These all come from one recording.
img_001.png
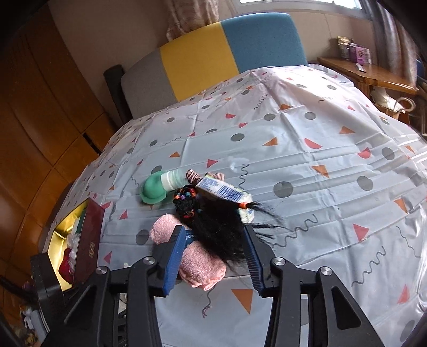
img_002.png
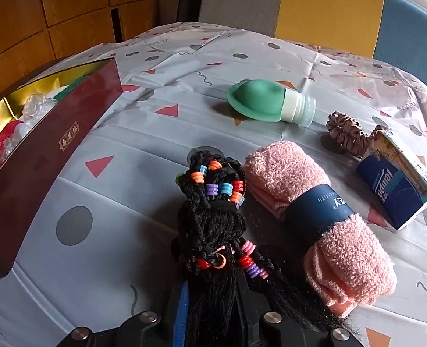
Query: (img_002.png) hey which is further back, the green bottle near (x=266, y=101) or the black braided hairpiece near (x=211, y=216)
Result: the green bottle
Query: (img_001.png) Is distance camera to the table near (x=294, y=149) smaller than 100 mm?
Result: no
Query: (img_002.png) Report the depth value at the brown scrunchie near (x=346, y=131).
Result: 199 mm
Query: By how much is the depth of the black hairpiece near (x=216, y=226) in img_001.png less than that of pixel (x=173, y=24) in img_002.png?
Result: 601 mm
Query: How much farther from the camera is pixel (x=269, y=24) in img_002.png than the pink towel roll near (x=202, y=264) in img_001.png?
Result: 582 mm
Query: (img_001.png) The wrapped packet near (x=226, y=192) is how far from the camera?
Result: 193 mm
